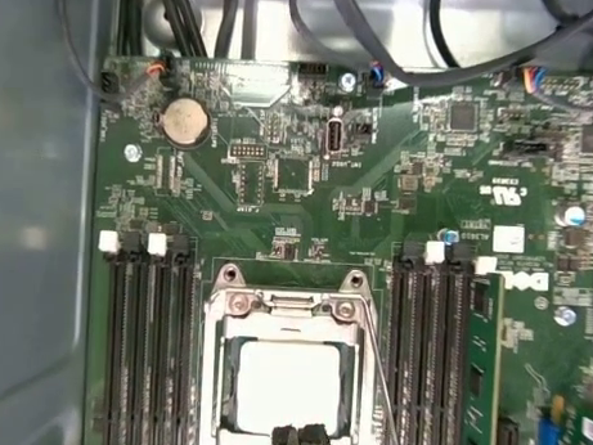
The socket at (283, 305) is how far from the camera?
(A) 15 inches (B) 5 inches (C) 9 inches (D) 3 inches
C
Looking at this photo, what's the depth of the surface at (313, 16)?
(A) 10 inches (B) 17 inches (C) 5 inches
A
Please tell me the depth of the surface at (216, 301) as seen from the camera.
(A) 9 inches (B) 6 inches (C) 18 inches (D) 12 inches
A
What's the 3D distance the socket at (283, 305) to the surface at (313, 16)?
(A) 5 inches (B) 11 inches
A
